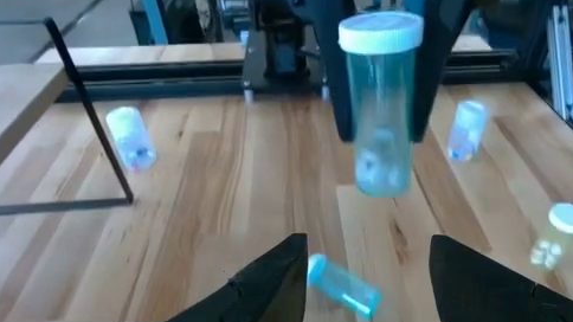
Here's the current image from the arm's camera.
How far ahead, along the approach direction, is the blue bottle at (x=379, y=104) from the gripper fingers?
about 0.048 metres
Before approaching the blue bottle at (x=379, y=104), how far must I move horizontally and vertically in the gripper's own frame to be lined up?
right: 0.004 metres, up: 0.035 metres
